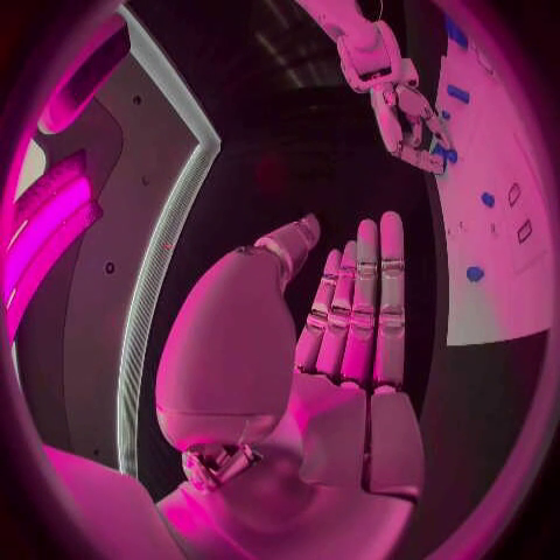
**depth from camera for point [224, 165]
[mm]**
1307 millimetres

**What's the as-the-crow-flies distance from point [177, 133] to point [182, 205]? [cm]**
70 centimetres

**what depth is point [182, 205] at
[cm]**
122 centimetres

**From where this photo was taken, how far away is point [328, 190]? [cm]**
77 centimetres

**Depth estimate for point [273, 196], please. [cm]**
91 centimetres

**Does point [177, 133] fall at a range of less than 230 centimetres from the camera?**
Yes

